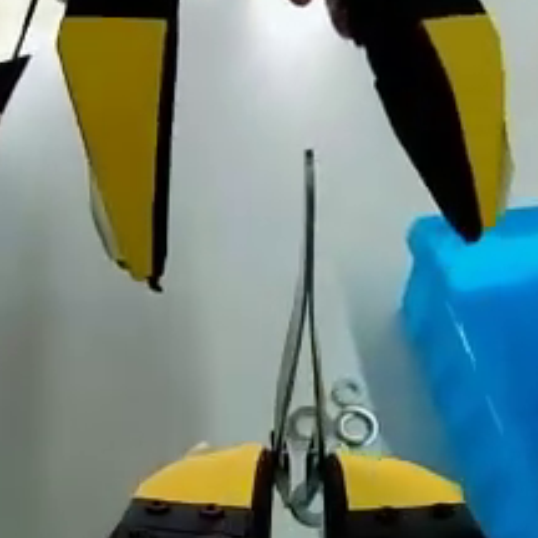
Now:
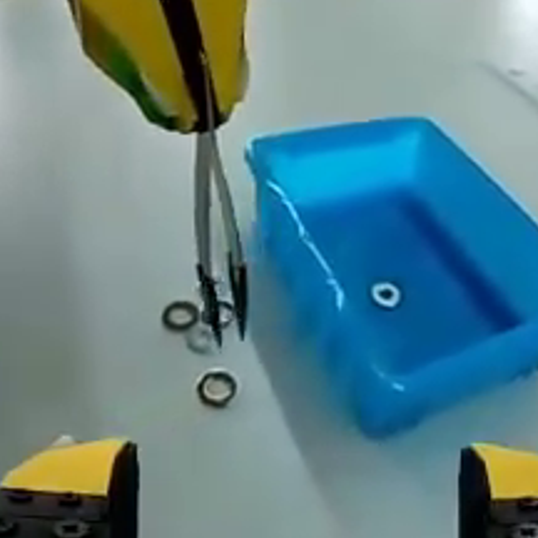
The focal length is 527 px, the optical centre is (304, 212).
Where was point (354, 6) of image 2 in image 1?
hidden
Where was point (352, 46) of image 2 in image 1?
hidden
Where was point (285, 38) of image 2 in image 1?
hidden
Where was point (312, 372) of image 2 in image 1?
hidden
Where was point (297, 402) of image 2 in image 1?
out of view
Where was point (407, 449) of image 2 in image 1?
out of view
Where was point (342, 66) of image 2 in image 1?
hidden
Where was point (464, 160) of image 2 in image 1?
out of view
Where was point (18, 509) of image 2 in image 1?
on the gripper
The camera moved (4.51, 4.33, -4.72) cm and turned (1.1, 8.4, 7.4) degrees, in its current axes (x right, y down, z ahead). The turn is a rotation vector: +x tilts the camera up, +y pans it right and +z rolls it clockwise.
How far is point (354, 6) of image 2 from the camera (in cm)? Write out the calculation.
Match in image 1: hidden, so can't triangulate
Depth by eye ≈ 65.0 cm
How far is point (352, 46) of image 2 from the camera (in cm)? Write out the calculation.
Match in image 1: hidden, so can't triangulate
Depth by eye ≈ 54.1 cm
